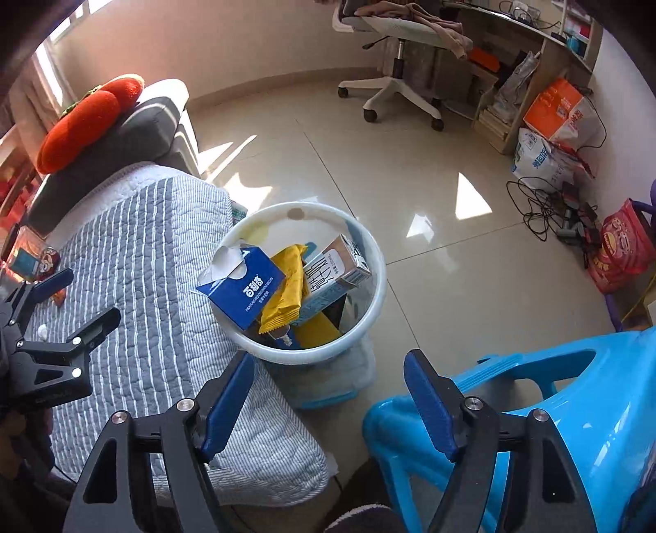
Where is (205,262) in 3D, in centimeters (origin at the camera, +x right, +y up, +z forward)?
(-16.4, 3.4, 30.5)

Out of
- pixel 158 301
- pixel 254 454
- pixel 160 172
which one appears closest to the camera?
pixel 254 454

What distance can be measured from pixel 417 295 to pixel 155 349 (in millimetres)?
541

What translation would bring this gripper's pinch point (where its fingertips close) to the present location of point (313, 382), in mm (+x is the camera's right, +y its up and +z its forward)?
(-27, -112, 247)

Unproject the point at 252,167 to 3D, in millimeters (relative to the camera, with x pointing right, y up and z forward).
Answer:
(-271, 427, 791)

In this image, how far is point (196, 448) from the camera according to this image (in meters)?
0.055

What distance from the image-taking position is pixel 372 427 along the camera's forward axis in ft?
1.385

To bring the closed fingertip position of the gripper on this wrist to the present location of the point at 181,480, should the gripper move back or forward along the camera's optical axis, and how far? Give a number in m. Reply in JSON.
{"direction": "back", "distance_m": 0.089}

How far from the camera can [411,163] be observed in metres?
0.796

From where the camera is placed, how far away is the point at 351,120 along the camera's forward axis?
92.8 cm

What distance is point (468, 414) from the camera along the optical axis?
0.213 feet

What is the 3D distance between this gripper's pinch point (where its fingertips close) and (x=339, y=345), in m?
0.093

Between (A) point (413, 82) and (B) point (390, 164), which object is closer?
(B) point (390, 164)

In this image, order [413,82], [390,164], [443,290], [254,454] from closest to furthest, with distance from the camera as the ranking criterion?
[254,454]
[443,290]
[390,164]
[413,82]

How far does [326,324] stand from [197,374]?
16.7 cm

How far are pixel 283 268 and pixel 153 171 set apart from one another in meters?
0.414

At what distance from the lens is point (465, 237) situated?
65.6 centimetres

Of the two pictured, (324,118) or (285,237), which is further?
(324,118)

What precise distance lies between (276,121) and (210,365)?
109.3 cm

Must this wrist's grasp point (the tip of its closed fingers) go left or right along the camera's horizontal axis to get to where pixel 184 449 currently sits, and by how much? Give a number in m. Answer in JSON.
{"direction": "left", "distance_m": 0.041}

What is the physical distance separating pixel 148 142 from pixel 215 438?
0.654 metres

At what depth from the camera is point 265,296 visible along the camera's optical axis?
249 millimetres

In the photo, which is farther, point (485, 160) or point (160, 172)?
point (485, 160)

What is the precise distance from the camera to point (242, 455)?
0.208m

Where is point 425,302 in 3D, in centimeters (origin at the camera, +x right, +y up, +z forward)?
(22.9, -3.4, 57.2)

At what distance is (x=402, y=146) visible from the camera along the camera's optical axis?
0.841m

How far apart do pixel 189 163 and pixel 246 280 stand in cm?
58.8
